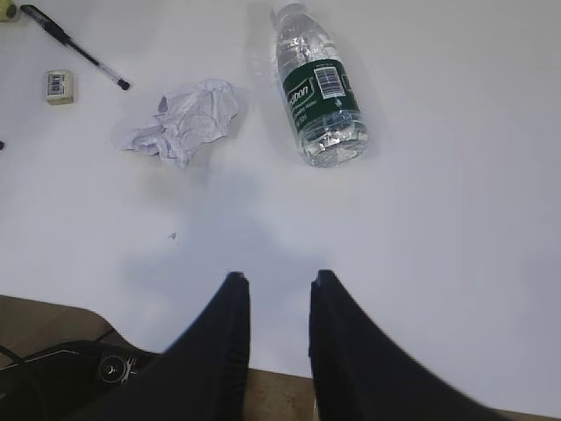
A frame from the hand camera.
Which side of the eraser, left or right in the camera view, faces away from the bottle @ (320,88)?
left
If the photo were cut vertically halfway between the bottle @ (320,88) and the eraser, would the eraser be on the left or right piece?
left
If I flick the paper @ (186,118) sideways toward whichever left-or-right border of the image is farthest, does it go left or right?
right
